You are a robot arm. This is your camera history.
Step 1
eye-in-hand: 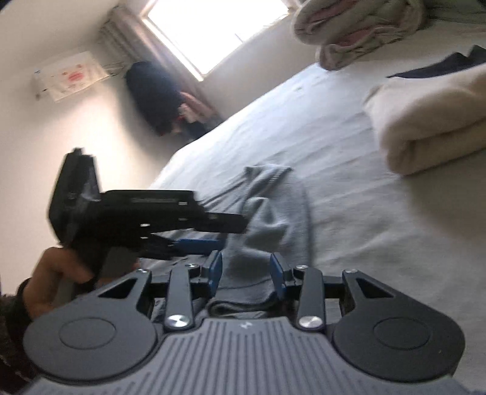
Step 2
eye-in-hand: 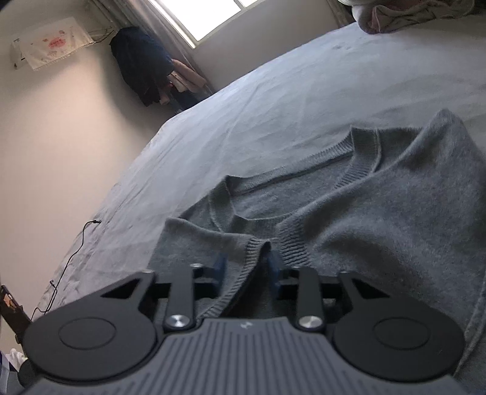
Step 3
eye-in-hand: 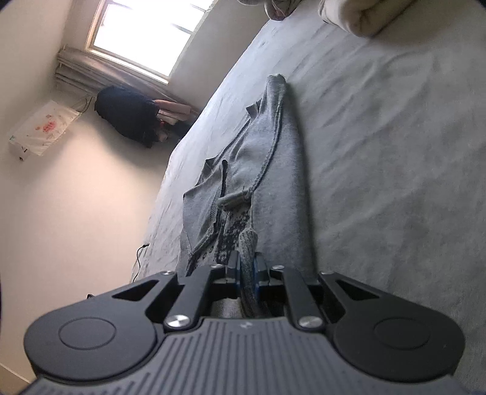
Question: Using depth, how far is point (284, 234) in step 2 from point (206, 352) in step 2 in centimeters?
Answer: 12.1 cm

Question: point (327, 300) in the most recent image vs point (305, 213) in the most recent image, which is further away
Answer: point (305, 213) in the most recent image

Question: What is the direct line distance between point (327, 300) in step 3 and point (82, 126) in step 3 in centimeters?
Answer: 275.0 cm

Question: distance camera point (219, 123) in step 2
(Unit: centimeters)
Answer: 59.0 cm

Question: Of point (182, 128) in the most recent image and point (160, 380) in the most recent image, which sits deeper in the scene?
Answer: point (182, 128) in the most recent image

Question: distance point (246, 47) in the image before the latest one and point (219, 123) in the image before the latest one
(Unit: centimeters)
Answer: 170.7 cm

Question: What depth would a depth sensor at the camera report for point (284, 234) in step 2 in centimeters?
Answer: 15.9 cm

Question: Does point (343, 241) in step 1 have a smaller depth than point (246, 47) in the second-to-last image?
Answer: yep

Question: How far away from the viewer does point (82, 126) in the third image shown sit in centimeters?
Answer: 192.2 cm

